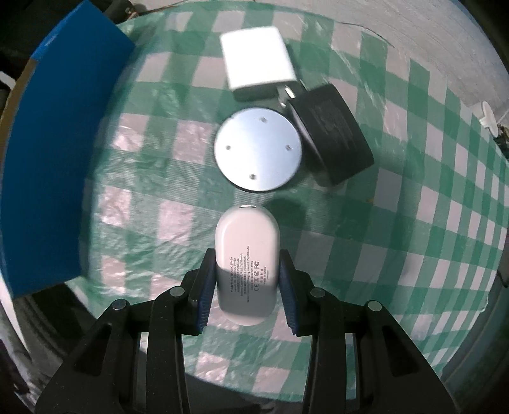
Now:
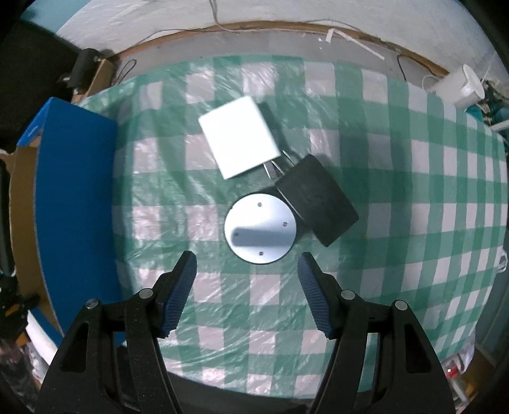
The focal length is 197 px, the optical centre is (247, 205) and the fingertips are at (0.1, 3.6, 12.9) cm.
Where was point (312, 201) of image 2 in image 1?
[326, 125]
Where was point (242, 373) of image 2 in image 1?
[194, 348]
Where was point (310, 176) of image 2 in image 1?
[327, 101]
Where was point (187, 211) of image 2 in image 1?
[178, 125]
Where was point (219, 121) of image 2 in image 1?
[244, 40]
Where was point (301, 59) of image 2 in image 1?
[332, 20]
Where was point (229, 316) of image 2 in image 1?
[193, 266]
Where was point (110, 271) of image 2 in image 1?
[75, 193]
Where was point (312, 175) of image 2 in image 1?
[328, 100]
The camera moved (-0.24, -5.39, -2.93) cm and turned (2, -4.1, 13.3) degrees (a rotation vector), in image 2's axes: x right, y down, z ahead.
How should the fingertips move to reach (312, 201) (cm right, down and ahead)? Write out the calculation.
In image 1: (326, 125)
Lens distortion: too large to triangulate
Depth ≈ 13.7 cm
Right of the camera ≈ 4.7 cm
Down from the camera ≈ -0.2 cm
Offset = (right, down, depth) - fingertips = (4.7, -0.2, 13.7) - (0.1, 3.6, 12.9) = (4.6, -3.8, 0.8) cm
Is that point where the fingertips would close? no
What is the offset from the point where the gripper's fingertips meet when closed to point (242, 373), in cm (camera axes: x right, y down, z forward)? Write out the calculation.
In image 1: (194, 348)
Lens distortion: too large to triangulate
Depth ≈ 17.7 cm
Right of the camera ≈ -0.6 cm
Down from the camera ≈ 20.7 cm
Offset = (right, down, depth) - fingertips = (-0.6, 20.7, 17.7) - (0.1, 3.6, 12.9) = (-0.7, 17.1, 4.8) cm
Is that point where the fingertips would close? no
